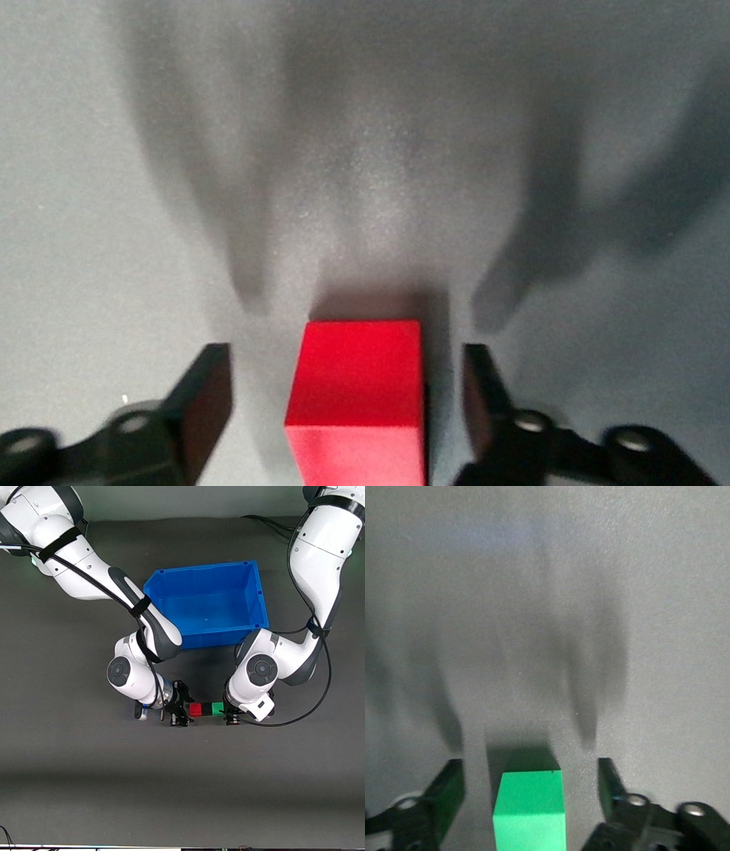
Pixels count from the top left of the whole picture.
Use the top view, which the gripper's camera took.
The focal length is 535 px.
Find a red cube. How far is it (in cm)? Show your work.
Location: (355, 402)
Edges: (288, 407), (424, 407)
Span in pixels = 424 - 288 = 136 px
Real span ≈ 3.4 cm
Depth = focal length × real span / span in pixels = 535 × 3.4 / 136 = 13.4 cm
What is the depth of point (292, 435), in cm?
13.0
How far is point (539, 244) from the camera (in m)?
0.134
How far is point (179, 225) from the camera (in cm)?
13.8
